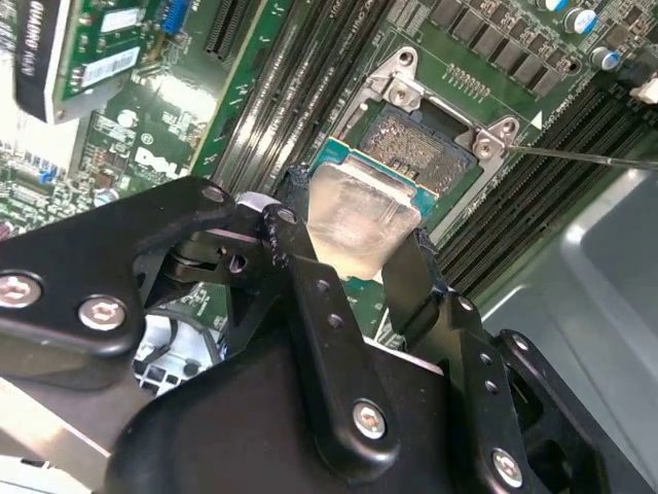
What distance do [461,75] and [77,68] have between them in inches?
5.44

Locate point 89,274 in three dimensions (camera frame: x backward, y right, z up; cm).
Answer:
(-6.6, -3.8, -0.5)

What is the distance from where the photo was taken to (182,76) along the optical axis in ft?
0.562

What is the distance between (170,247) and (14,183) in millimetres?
169

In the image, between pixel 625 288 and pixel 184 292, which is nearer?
pixel 184 292

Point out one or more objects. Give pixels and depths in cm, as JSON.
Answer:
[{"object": "socket", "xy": [422, 145], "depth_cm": 18.3}, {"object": "chip", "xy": [361, 221], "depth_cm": 14.7}]

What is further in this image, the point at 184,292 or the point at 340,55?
the point at 340,55

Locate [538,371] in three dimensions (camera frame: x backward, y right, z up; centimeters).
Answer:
(-10.2, 5.3, -3.2)

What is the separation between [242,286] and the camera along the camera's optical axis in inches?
4.25

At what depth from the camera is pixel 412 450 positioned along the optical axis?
0.225 feet

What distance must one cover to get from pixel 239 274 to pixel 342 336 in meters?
0.041

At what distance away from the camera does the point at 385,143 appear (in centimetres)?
18.3

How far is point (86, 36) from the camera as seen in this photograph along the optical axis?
10.5 cm

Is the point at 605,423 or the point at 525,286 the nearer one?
the point at 605,423

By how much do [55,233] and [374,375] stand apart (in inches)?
2.38

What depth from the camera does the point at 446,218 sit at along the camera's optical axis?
0.206 meters

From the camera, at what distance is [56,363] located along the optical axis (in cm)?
5.6

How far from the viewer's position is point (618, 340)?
6.43 inches
